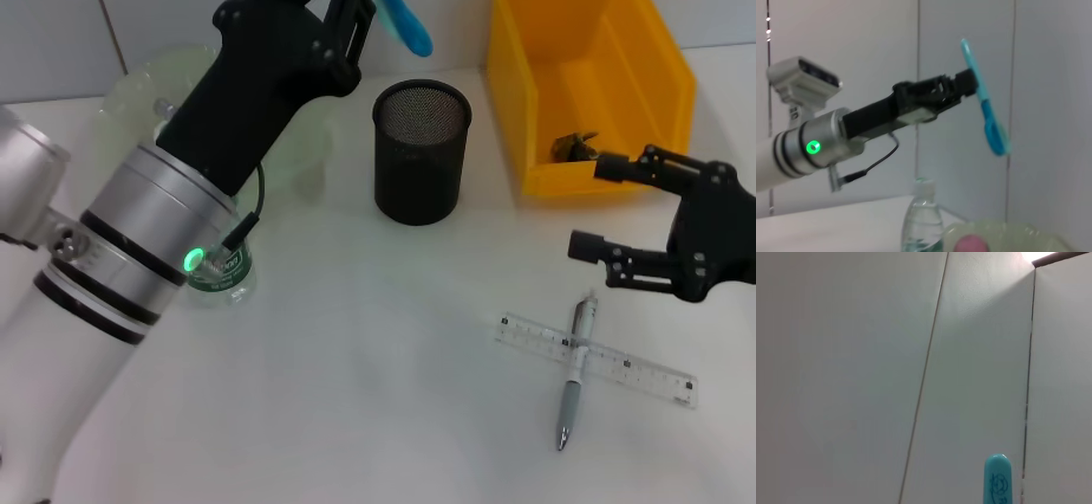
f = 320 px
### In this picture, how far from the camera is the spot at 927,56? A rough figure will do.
923 mm

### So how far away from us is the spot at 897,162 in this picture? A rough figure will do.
959 mm

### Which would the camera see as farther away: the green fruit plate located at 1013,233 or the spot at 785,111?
The spot at 785,111

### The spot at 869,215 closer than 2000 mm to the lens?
Yes

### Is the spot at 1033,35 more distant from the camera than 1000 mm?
No

